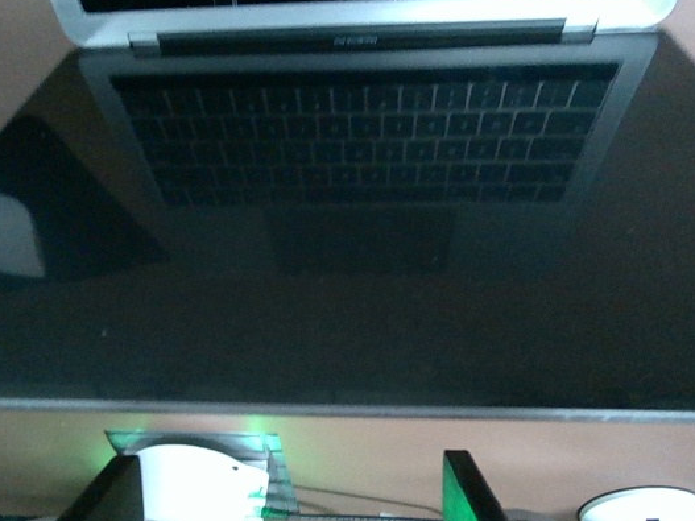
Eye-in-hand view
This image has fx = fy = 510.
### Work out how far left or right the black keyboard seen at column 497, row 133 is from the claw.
Right: 76 millimeters.

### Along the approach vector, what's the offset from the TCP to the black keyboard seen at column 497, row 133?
~41 millimeters.

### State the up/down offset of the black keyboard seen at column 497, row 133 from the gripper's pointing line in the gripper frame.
Up: 111 millimeters.

